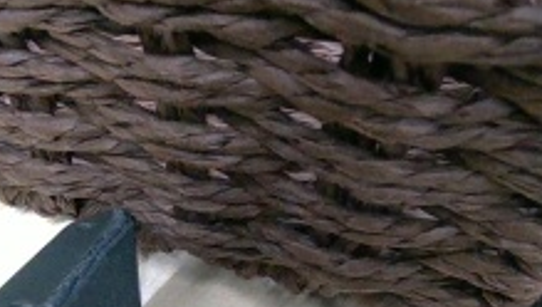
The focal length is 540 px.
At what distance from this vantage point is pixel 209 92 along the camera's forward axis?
0.216 ft

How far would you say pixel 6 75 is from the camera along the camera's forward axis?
76mm

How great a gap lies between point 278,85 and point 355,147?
0.47 inches

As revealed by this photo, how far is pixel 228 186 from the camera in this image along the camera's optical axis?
0.248 feet

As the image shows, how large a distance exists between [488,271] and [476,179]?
0.049ft

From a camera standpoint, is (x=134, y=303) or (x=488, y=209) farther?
(x=134, y=303)

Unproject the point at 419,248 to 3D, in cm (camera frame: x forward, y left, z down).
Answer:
(7.2, -2.0, 1.3)

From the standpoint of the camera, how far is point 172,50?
0.213 feet

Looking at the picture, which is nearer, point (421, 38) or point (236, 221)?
point (421, 38)

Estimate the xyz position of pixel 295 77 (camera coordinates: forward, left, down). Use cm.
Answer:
(6.1, -0.3, -0.8)

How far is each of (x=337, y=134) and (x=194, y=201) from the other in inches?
1.00

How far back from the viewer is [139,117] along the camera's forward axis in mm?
73

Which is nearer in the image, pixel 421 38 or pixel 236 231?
pixel 421 38

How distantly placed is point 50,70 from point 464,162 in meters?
0.05

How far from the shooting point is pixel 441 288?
7.5cm

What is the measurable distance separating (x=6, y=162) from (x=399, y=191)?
0.06 m

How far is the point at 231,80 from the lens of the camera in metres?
0.06

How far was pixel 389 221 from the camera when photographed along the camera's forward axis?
6.9 cm

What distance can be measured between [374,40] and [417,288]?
39mm

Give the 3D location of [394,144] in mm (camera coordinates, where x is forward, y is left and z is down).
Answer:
(62, -14, -1)

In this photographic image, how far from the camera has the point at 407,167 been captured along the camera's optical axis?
0.06m
